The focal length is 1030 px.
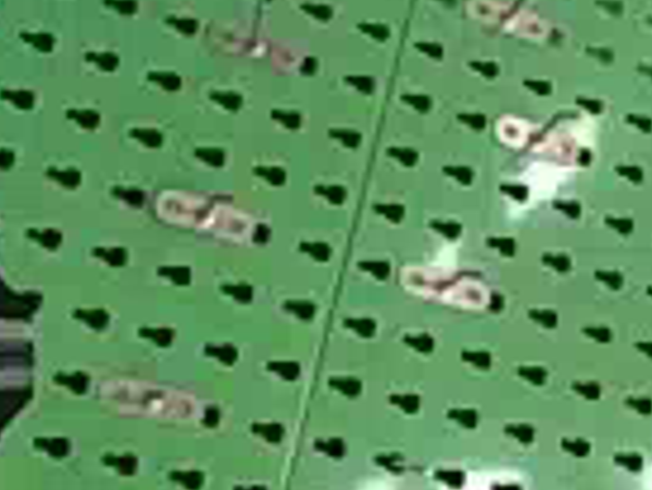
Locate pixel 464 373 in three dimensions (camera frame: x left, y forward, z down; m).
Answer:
(-0.113, 0.825, 0.105)

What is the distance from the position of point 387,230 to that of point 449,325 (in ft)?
0.304

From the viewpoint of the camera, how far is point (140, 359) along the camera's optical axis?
79.2 centimetres

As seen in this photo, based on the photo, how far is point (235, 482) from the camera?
30.63 inches

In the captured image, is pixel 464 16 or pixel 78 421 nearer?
pixel 78 421

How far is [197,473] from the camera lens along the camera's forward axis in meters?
0.791

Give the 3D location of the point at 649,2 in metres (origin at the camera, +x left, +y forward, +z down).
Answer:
(-0.297, 0.938, -0.222)

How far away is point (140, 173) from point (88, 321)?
0.121m

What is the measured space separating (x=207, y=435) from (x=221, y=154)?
0.225m

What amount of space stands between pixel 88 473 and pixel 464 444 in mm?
289

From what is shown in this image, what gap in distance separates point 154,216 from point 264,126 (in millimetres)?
115

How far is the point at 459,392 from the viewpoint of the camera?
821 mm

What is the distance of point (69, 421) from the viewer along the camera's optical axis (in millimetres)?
773

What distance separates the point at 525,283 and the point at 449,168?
11.6 centimetres

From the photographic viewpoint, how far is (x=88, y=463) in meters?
0.767

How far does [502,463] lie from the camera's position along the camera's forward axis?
2.663 feet

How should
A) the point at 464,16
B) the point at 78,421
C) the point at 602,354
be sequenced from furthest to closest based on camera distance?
the point at 464,16 > the point at 602,354 > the point at 78,421

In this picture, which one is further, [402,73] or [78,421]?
[402,73]

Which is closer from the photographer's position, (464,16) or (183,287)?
(183,287)

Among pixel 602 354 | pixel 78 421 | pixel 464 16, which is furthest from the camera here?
pixel 464 16

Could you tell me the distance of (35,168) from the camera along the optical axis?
81.5 cm

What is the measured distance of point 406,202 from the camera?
85.4 cm

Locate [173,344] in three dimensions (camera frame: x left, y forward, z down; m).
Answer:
(0.114, 0.798, 0.078)
